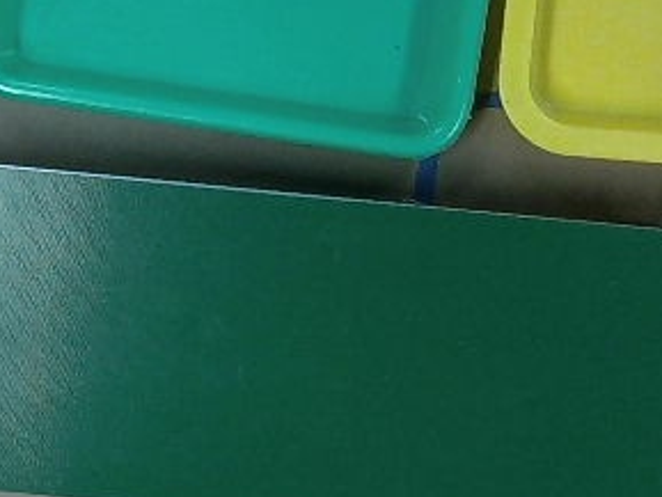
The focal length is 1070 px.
Query: Find the distance between the spot at pixel column 237, row 353 and the camera. I need it in millimetres. Leave out the unit.
Result: 481
Query: Is the spot at pixel column 276, row 363 less than 190 millimeters from the camera?
Result: No.
Query: The spot at pixel column 615, row 161 further away than the spot at pixel column 193, row 298?
Result: Yes.
Query: Work out how far the spot at pixel column 46, row 404 is from the spot at pixel column 633, row 406. I need it in millimetres. Leave out the unit.
Result: 264
Query: Give the depth of the spot at pixel column 612, row 392 relative to the camera. I need it in millimetres. Leave out the unit.
Result: 490
Query: Give the depth of the spot at pixel column 633, row 406 relative to the camera. I need it in millimetres. Leave out the unit.
Result: 490
